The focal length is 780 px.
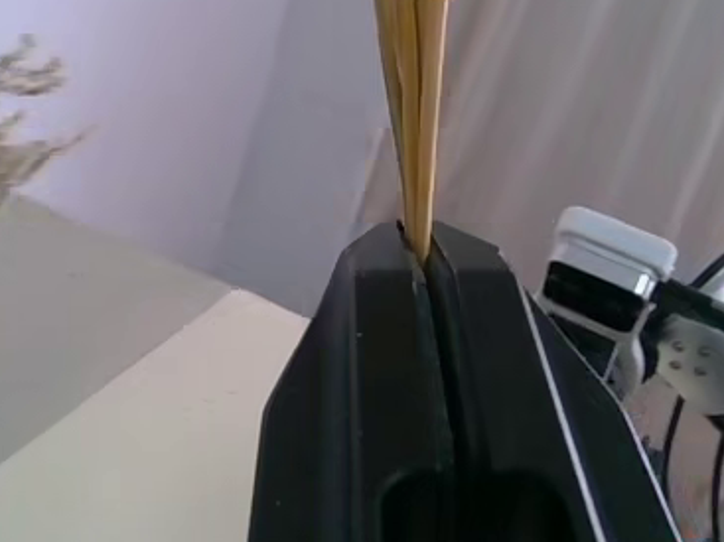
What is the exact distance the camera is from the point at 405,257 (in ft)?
0.27

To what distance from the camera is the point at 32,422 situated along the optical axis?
1.770ft

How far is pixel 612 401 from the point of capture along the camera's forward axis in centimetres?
6.9

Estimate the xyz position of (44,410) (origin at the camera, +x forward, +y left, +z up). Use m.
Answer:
(0.556, 0.227, -0.100)

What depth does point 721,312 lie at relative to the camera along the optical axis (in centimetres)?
36.9

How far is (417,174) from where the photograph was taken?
0.09 m

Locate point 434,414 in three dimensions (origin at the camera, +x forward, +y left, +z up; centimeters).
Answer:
(6.6, -0.6, -1.2)

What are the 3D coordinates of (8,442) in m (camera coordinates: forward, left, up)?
(0.517, 0.235, -0.114)

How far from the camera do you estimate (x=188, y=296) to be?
30.73 inches

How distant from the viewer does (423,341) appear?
0.237 ft

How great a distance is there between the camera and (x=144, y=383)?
24.55 inches

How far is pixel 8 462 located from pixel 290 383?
49.6 cm

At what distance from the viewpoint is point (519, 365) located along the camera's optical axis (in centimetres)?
6.9
